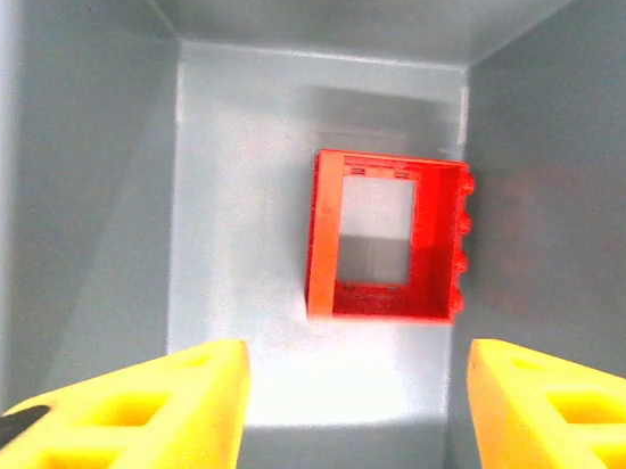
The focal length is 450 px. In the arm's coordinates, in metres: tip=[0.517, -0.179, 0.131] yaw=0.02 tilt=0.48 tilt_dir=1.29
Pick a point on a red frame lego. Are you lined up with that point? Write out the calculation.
Red frame lego: at (324, 253)
Where the gripper would land: (326, 291)
Error right in the image ~ -0.001 m
Error up in the image ~ 0.014 m
Image right, in the arm's axes = (cos(yaw), sin(yaw)) = (cos(0.02), sin(0.02)) = (1.000, 0.020)
Image up, in the arm's axes = (-sin(yaw), cos(yaw)) = (-0.020, 1.000)
Move = error right * image right + error up * image up = -0.001 * (1.000, 0.020) + 0.014 * (-0.020, 1.000) = (-0.001, 0.014) m
Target = tip + move = (0.517, -0.179) + (-0.001, 0.014) = (0.516, -0.165) m
Length of the move = sqrt((-0.001)**2 + 0.014**2) = 0.014 m
Lined up (within 0.02 m)? 0.014 < 0.02, so yes
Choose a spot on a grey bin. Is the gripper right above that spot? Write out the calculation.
Grey bin: at (97, 208)
Where the gripper would land: (326, 291)
Error right in the image ~ -0.064 m
Error up in the image ~ 0.032 m
Image right, in the arm's axes = (cos(yaw), sin(yaw)) = (cos(0.02), sin(0.02)) = (1.000, 0.020)
Image up, in the arm's axes = (-sin(yaw), cos(yaw)) = (-0.020, 1.000)
Move = error right * image right + error up * image up = -0.064 * (1.000, 0.020) + 0.032 * (-0.020, 1.000) = (-0.065, 0.031) m
Target = tip + move = (0.517, -0.179) + (-0.065, 0.031) = (0.452, -0.148) m
Length of the move = sqrt((-0.065)**2 + 0.031**2) = 0.072 m
Lined up (within 0.02 m)? 0.072 >= 0.02, so no
